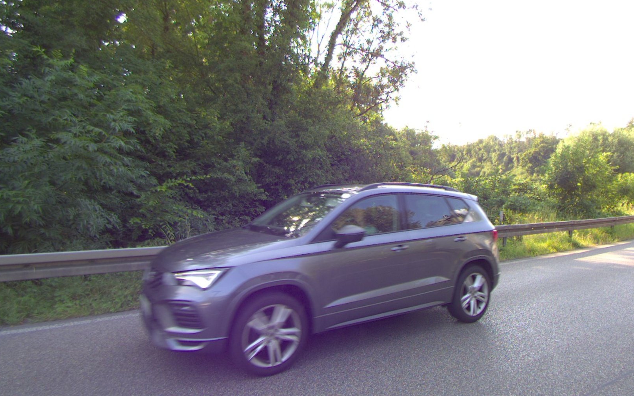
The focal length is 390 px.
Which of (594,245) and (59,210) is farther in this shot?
(594,245)

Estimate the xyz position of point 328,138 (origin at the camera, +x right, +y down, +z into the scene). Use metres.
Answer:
(0.62, -2.88, 19.48)

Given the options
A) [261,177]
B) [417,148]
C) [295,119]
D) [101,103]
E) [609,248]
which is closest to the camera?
[101,103]

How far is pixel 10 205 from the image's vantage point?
17.5 ft

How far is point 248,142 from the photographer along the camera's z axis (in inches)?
577

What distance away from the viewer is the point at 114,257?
5.38 metres

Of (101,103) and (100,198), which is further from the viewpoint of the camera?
(101,103)

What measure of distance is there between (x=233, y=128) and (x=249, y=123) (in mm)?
740

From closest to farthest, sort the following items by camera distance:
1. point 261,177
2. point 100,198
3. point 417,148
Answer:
point 100,198 < point 261,177 < point 417,148

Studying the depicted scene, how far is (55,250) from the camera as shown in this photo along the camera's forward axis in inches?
227

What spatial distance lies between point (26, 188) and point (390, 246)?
19.7 feet

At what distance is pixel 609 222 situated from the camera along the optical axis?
47.9 ft

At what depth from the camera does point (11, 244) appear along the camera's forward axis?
5561mm

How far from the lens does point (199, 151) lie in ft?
43.1

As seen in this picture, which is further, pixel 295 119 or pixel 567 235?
pixel 295 119

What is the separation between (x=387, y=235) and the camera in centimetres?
394

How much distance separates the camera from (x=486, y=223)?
16.1 feet

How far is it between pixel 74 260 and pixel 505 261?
18.4 feet

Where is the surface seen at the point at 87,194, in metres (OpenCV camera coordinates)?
(-4.49, -0.07, 7.82)

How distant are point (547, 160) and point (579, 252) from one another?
35.8ft

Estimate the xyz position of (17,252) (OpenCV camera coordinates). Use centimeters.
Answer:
(-356, 63, 479)

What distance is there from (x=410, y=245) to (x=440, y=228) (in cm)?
51

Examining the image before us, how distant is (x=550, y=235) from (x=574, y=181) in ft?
30.0
